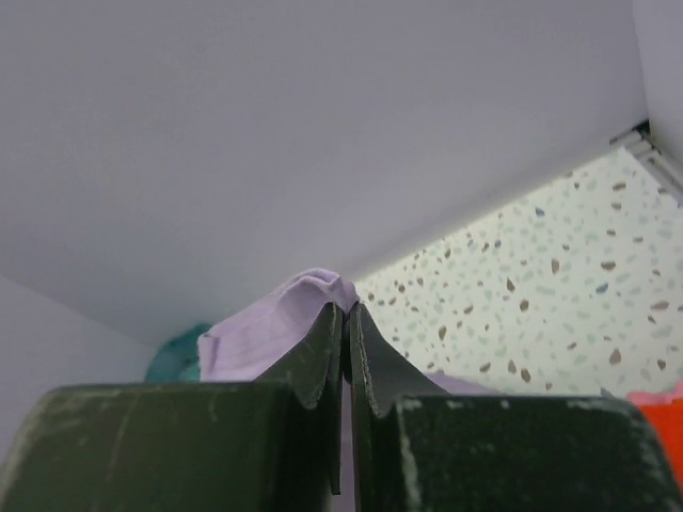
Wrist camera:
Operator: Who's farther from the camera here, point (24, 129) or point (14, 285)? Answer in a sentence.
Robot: I think point (14, 285).
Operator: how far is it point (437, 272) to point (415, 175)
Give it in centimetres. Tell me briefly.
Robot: Close to 18.5 centimeters.
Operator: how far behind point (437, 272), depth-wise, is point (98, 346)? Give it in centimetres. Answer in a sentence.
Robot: Point (98, 346) sits 19.1 centimeters further back.
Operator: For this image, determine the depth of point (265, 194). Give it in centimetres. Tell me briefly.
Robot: Depth: 75.4 centimeters.
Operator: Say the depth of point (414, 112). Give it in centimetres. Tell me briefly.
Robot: 66.2 centimeters from the camera.
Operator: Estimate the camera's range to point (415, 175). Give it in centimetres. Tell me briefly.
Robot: Around 75.3 centimeters.
